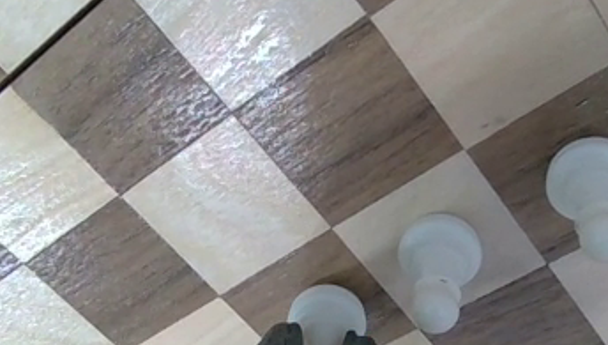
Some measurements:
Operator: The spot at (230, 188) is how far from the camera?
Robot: 0.15 m
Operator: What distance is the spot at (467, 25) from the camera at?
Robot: 0.13 m
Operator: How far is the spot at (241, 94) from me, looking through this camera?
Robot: 0.14 m
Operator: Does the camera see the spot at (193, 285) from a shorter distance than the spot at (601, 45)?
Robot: nope
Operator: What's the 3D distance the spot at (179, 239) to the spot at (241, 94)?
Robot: 0.04 m
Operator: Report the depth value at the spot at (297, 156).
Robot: 0.14 m
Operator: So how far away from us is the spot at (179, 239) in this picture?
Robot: 0.16 m
